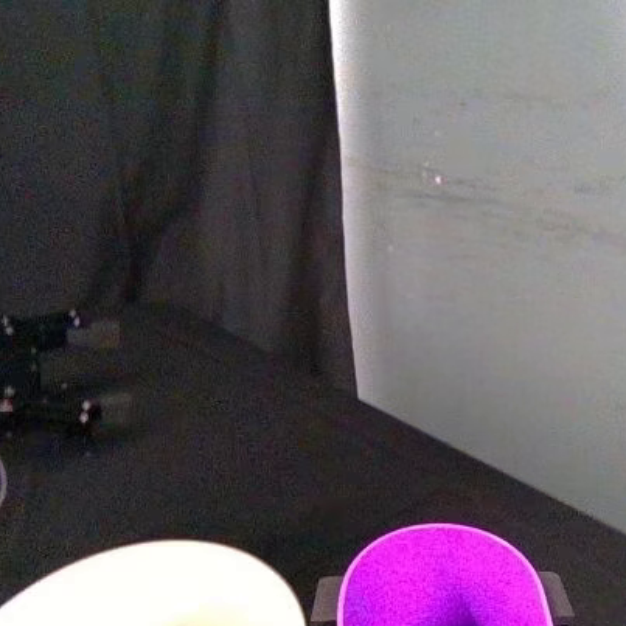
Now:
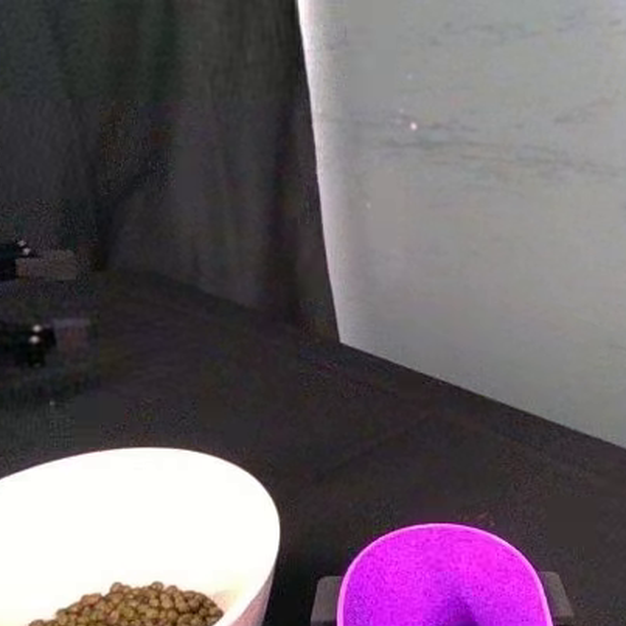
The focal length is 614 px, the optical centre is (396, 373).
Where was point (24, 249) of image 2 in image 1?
[74, 320]
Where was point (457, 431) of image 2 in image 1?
[466, 505]
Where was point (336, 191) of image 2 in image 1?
[360, 233]
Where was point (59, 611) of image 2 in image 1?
out of view
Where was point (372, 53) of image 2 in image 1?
[401, 107]
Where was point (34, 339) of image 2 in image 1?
[84, 417]
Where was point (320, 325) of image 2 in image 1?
[338, 363]
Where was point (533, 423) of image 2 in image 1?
[538, 501]
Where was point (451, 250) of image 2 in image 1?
[468, 300]
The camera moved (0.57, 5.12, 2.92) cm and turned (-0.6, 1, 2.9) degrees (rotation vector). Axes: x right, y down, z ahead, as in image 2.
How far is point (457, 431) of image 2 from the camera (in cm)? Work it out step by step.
Match in image 1: (466, 505)
Lens distortion: small
With the camera's turn undone = (466, 505) rotated by (0.6, -1, -2.9) degrees = (461, 495)
Parallax in y = 495 - 431 = 64 px
Pixels from centre = 495 - 373 = 122 px
Depth = (focal length * move down - pixels from centre * move ahead) / parallax = (614 * 5.12 - 122 * 2.92) / 64 = (3143.68 - 356.24) / 64 = 2787.44 / 64 = 43.6 cm
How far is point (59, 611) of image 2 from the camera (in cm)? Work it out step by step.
Match in image 1: out of view, so can't triangulate
Estimated depth: about 25.3 cm
